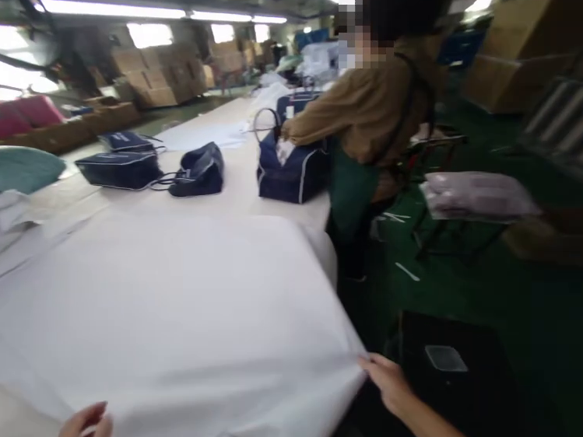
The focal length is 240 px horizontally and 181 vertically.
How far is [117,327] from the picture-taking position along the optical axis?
1.908 ft

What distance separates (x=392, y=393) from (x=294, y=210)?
0.694 metres

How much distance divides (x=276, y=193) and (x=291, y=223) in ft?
0.707

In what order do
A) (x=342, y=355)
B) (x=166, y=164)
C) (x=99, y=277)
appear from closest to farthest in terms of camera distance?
(x=342, y=355)
(x=99, y=277)
(x=166, y=164)

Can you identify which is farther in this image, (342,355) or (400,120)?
(400,120)

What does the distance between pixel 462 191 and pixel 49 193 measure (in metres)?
2.261

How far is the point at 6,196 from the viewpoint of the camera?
0.914 m

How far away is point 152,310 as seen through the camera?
0.612 metres

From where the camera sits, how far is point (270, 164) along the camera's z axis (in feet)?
3.110

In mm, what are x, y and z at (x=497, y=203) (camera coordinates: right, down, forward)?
(854, -84, 1292)

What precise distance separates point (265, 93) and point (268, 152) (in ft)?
4.452

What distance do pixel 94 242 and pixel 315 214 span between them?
89.9cm

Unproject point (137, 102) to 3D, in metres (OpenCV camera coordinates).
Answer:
(-3.986, -4.019, 5.681)

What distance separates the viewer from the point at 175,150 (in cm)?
169.2

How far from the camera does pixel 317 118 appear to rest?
79.1 cm

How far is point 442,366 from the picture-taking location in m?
0.805

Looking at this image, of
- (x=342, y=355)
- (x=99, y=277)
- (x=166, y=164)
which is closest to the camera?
(x=342, y=355)

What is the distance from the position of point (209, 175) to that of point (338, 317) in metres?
0.888

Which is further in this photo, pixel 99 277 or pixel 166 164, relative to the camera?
pixel 166 164

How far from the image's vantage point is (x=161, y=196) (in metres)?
1.163

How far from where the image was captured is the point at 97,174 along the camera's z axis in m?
1.176

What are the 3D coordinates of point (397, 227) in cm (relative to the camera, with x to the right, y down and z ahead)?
(74.3, 9.1, 201.8)
